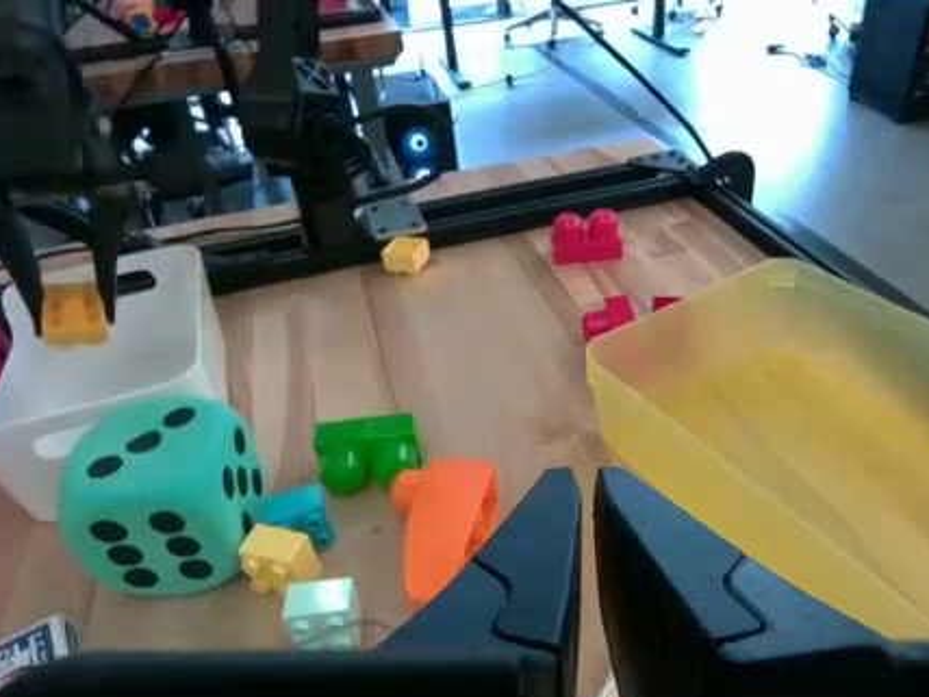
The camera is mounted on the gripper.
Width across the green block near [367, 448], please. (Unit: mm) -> ~38mm
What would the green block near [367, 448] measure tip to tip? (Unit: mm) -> ~60mm
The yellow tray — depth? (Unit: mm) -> ~418mm
